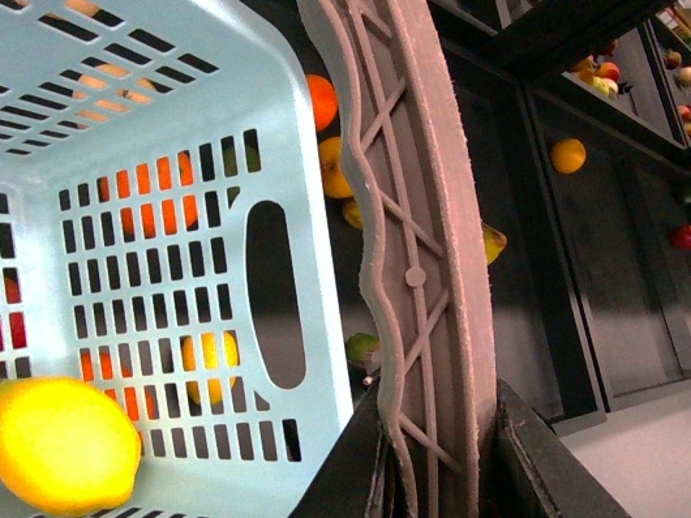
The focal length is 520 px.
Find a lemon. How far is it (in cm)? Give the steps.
Location: (61, 444)
Edges: (61, 377), (61, 516)
Apparent size = 516 − 377 = 139 px
True size ≈ 7.3 cm
Distance from the camera = focal length × true size / apparent size = 520 × 7.3 / 139 = 27.3 cm
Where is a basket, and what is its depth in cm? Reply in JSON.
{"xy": [128, 261], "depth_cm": 32.3}
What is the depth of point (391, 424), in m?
0.074
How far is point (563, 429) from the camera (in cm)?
87.6
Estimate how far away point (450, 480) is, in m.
0.078
